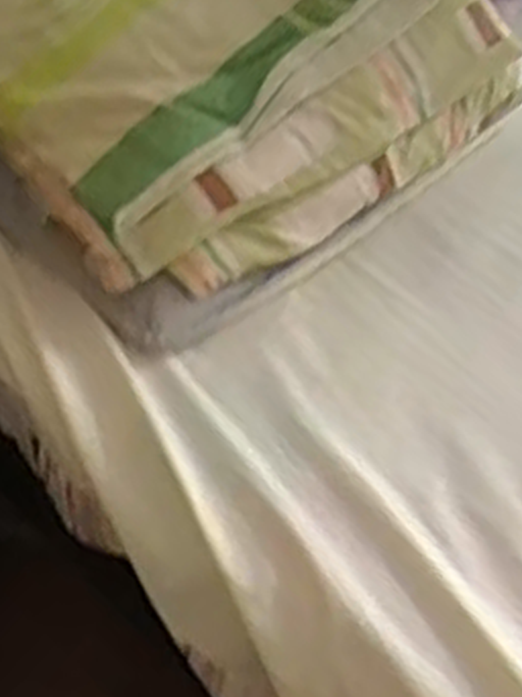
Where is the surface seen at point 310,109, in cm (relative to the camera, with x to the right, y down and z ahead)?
(5.9, -28.3, 134.8)

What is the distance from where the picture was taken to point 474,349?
4.312 feet

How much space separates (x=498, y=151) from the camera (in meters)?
1.62

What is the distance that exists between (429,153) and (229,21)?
1.017 feet

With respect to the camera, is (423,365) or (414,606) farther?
(423,365)

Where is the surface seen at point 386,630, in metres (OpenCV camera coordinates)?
(0.110, 0.247, 1.014)

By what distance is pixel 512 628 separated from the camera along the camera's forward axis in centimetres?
101.3

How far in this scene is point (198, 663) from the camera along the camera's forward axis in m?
1.16

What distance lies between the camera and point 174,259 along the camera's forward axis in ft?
4.30

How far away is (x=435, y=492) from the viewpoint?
3.746 ft

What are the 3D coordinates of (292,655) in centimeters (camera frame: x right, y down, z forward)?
(2.9, 26.9, 102.6)

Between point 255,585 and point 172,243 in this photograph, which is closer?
point 255,585

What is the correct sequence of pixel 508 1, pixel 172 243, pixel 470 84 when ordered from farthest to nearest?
pixel 508 1 → pixel 470 84 → pixel 172 243

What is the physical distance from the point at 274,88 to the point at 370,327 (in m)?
0.30

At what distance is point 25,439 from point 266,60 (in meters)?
0.53

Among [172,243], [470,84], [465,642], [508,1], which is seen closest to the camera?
[465,642]

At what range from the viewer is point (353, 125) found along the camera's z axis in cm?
136.4

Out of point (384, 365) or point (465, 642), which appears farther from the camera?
point (384, 365)

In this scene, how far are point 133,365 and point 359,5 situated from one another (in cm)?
50.8

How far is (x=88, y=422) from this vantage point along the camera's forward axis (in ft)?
4.08

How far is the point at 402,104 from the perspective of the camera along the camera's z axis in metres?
1.39

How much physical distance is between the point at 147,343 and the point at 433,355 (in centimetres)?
32.6

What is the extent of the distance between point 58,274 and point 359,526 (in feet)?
1.64
